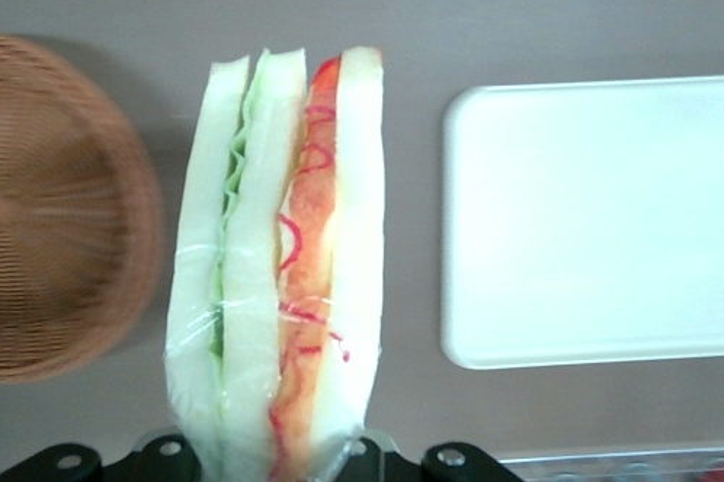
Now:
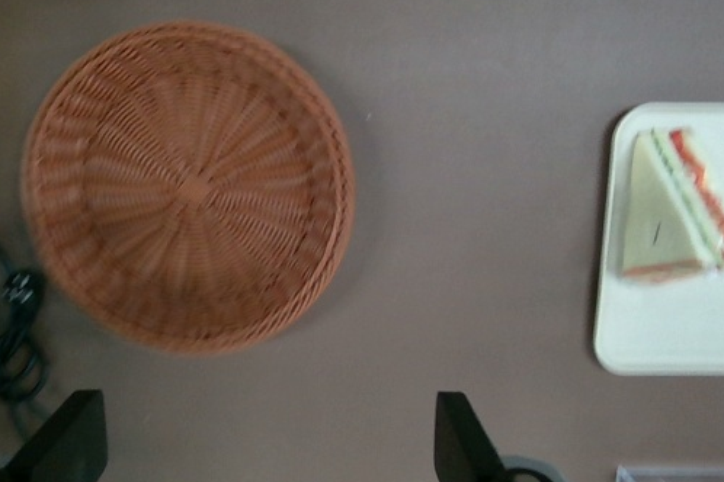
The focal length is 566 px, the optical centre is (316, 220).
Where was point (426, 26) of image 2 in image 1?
[232, 11]
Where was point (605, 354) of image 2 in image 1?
[459, 350]
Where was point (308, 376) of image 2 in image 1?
[153, 389]
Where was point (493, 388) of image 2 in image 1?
hidden
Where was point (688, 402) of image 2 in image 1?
[548, 392]
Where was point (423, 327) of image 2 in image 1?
hidden
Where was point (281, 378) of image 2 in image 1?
[124, 392]
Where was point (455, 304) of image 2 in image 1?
hidden
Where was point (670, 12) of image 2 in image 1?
out of view
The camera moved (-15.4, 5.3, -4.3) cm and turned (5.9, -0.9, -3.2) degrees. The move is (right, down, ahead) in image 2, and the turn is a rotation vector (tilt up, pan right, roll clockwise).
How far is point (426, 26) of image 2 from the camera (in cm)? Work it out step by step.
Same point in image 1: (232, 11)
Lens distortion: small
With the camera's turn undone = (232, 11) rotated by (-5.9, 0.9, 3.2) degrees = (253, 71)
Shift in x = 253 − 426 = -173 px
Pixels from centre = 253 − 316 = -63 px
Depth = (focal length × move right − pixels from centre × move ahead) ÷ shift = (566 × (-15.4) − (-63) × (-4.3)) ÷ (-173) = (-8716.4 − 270.9) ÷ (-173) = -8987.3 ÷ (-173) = 51.9 cm
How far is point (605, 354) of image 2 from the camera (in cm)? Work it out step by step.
Same point in image 1: (459, 350)
Lens distortion: small
With the camera's turn undone = (459, 350) rotated by (-5.9, 0.9, 3.2) degrees = (464, 422)
Shift in x = 464 − 605 = -141 px
Pixels from centre = 464 − 316 = 148 px
Depth = (focal length × move right − pixels from centre × move ahead) ÷ shift = (566 × (-15.4) − 148 × (-4.3)) ÷ (-141) = (-8716.4 − (-636.4)) ÷ (-141) = -8080 ÷ (-141) = 57.3 cm
